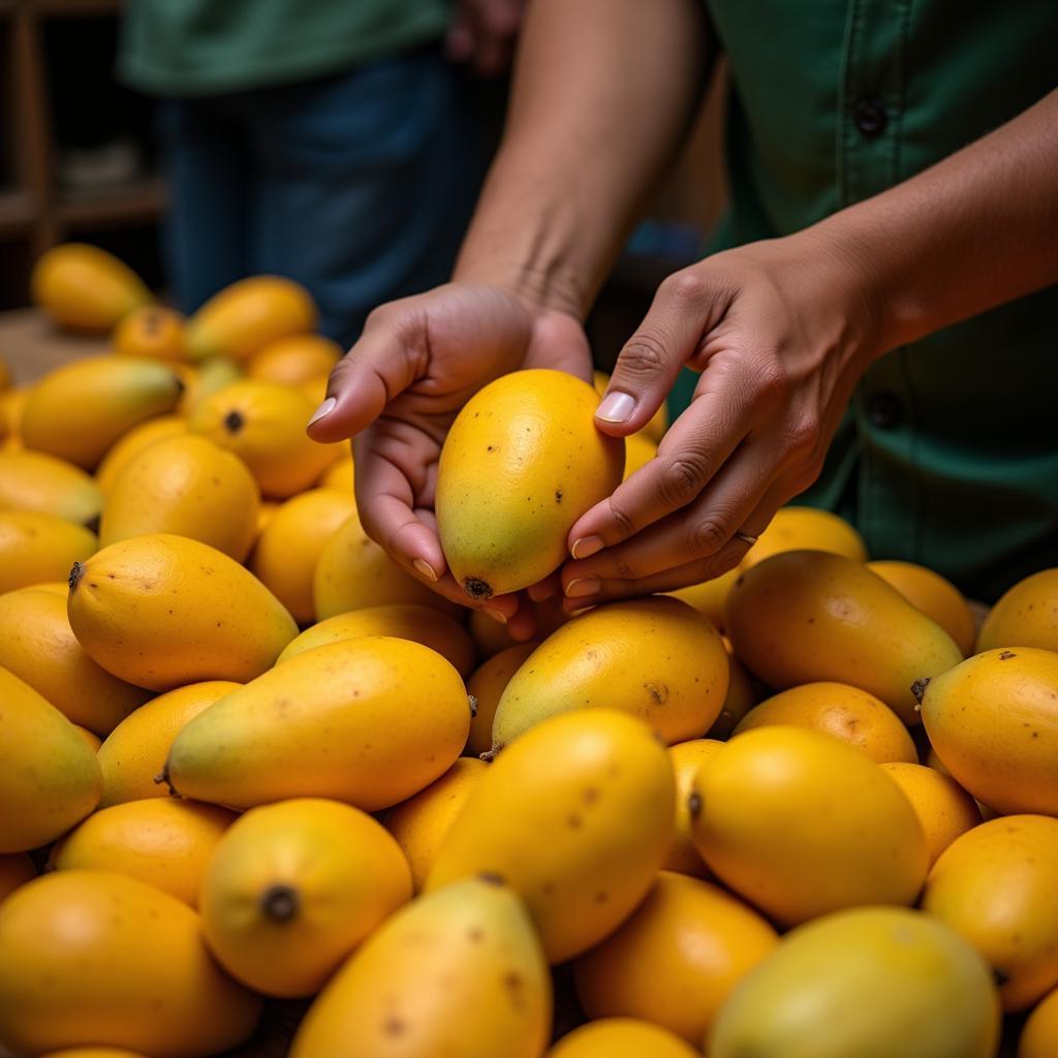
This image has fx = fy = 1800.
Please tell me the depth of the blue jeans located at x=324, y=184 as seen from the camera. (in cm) 170.9 centimeters.
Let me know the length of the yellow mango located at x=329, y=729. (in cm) About 12.6 centimeters.
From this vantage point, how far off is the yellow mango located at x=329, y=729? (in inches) Around 28.7 inches.
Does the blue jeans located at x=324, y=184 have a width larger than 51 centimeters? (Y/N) N.
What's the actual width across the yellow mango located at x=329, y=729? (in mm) About 64 millimeters across.
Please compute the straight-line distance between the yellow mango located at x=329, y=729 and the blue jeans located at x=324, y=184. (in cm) My estimate is 106.7 centimeters.
